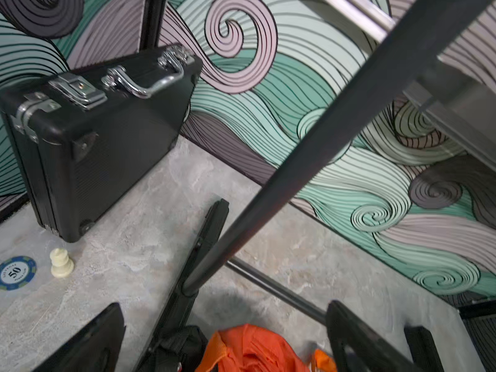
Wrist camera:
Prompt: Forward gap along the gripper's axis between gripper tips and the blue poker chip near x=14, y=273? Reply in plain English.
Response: For the fingertips to be even with the blue poker chip near x=14, y=273, the arm must advance 13.5cm.

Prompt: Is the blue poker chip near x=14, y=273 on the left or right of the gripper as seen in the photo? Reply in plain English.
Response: For alignment with the blue poker chip near x=14, y=273, the direction of travel is left.

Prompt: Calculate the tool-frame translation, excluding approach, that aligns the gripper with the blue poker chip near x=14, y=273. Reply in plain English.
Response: In the tool frame, pointing the fingers straight at the blue poker chip near x=14, y=273 calls for a shift of 27.6cm left and 12.6cm down.

